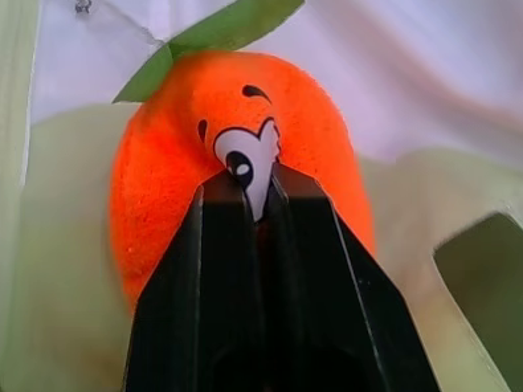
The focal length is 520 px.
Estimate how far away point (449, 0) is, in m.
0.161
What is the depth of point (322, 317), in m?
0.061
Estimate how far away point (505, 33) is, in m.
0.147
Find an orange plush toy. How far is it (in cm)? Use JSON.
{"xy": [240, 113], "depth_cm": 9.3}
